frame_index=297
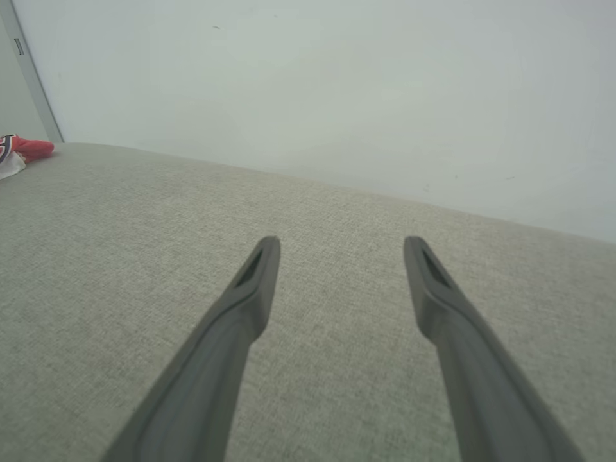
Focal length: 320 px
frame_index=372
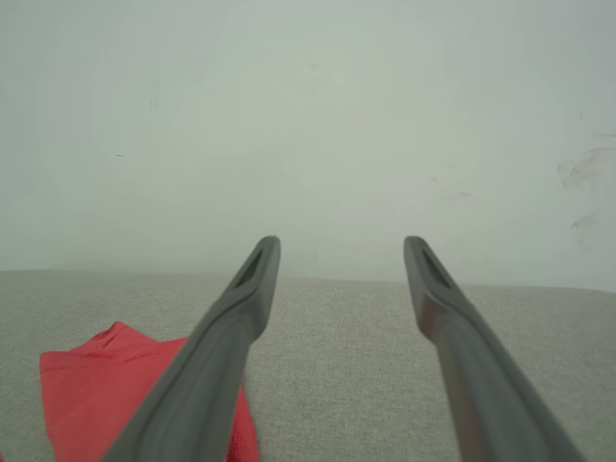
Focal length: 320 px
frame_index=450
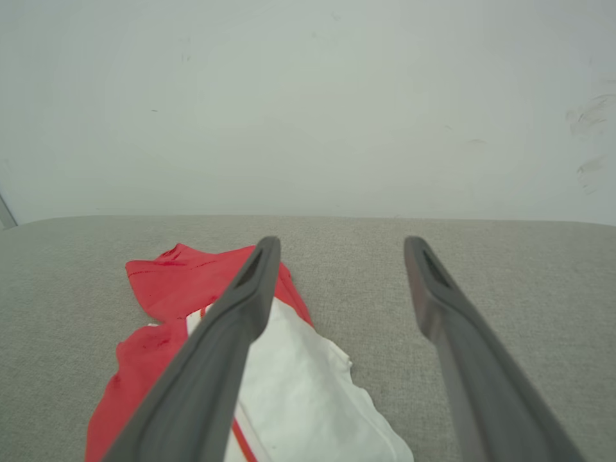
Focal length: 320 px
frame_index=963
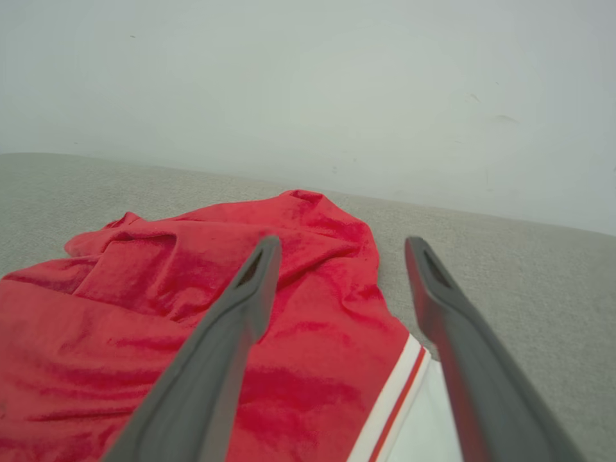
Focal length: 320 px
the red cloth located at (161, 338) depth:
21 centimetres
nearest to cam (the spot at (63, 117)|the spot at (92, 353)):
the spot at (92, 353)
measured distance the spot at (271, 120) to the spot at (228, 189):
23 centimetres
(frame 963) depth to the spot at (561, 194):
49 centimetres
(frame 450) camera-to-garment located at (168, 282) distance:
33 centimetres
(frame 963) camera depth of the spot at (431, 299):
8 centimetres
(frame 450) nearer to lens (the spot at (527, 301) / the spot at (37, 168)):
the spot at (527, 301)
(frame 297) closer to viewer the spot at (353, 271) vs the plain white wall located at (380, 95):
the spot at (353, 271)
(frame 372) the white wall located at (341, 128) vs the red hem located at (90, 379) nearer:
the red hem
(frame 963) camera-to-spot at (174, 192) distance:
42 centimetres
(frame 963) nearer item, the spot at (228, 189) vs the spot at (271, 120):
the spot at (228, 189)
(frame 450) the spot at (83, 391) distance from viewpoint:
25 centimetres
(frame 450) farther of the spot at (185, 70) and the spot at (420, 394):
the spot at (185, 70)
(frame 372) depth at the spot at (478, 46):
44 centimetres
